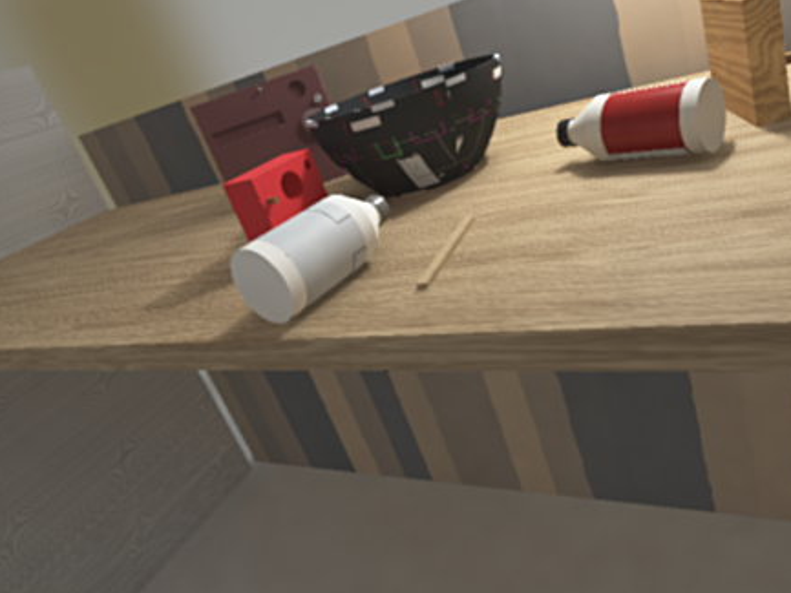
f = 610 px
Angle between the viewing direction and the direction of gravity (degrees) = 68
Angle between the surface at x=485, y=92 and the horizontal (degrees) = 76
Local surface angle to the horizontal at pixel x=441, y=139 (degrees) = 64
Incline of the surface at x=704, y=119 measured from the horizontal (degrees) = 90
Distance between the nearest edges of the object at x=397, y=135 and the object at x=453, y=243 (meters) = 0.137
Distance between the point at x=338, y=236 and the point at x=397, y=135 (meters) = 0.200
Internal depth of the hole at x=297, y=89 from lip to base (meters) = 0.008
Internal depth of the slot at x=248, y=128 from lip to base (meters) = 0.007
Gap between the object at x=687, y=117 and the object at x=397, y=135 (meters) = 0.101
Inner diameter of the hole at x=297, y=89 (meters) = 0.027
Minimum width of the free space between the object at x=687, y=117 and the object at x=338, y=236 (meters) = 0.196
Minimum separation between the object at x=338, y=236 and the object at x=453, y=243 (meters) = 0.064
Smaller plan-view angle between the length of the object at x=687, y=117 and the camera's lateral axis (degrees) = 47
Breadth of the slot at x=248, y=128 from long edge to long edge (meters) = 0.021
